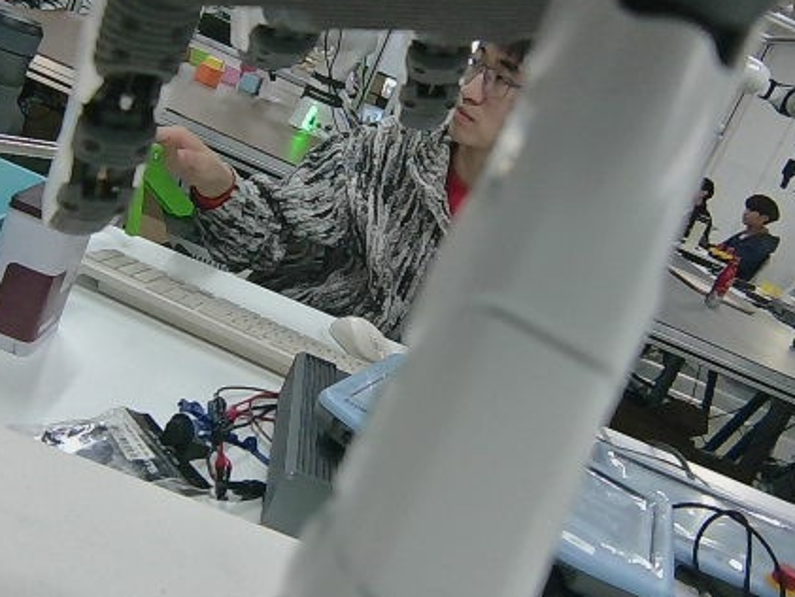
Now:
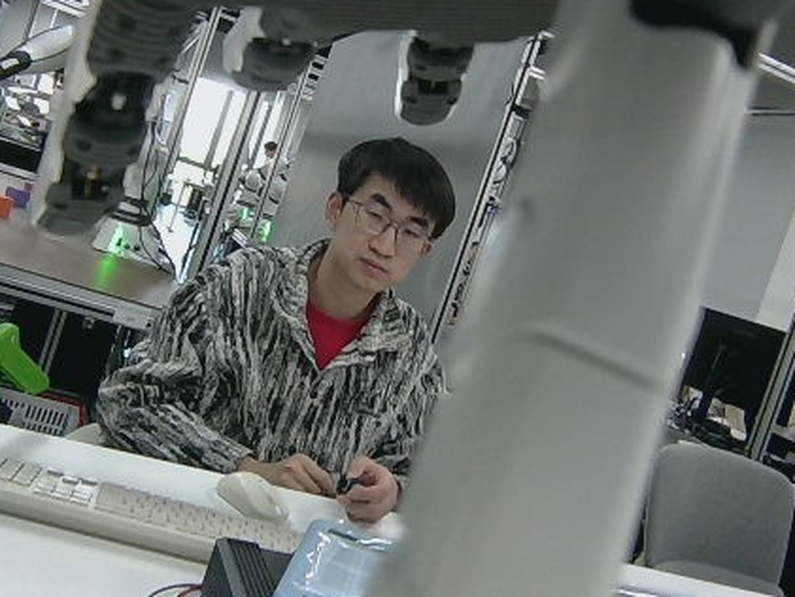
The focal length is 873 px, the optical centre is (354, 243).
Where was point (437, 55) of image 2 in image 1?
on the gripper
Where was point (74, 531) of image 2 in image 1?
[179, 331]
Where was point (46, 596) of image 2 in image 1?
[134, 369]
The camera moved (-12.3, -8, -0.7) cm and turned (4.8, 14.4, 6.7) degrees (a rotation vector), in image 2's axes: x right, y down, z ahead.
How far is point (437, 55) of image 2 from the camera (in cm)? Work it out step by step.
Same point in image 1: it moves with the camera, so can't triangulate
Depth ≈ 17.7 cm
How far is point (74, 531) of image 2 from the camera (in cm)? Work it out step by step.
Same point in image 1: (179, 331)
Lens distortion: small
Without the rotation = (179, 331) rotated by (-4.8, -14.4, -6.7) degrees = (-53, 453)
Disparity in x = -53 − 74 = -127 px
Pixels from centre = -53 − 354 = -407 px
Depth = (focal length × move right − pixels from centre × move ahead) / disparity = (873 × (-12.3) − (-407) × (-0.7)) / (-127) = (-10737.9 − 284.9) / (-127) = -11022.8 / (-127) = 86.8 cm
